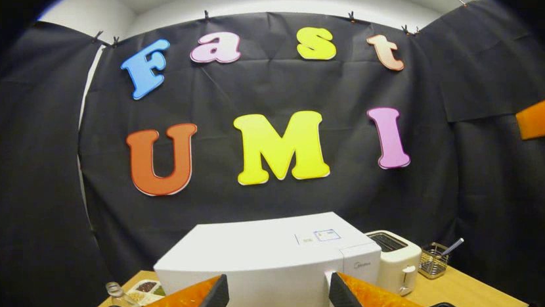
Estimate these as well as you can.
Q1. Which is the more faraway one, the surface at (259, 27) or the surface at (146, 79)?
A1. the surface at (259, 27)

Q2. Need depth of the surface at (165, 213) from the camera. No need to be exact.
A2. 68 centimeters

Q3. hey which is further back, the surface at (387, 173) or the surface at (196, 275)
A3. the surface at (387, 173)

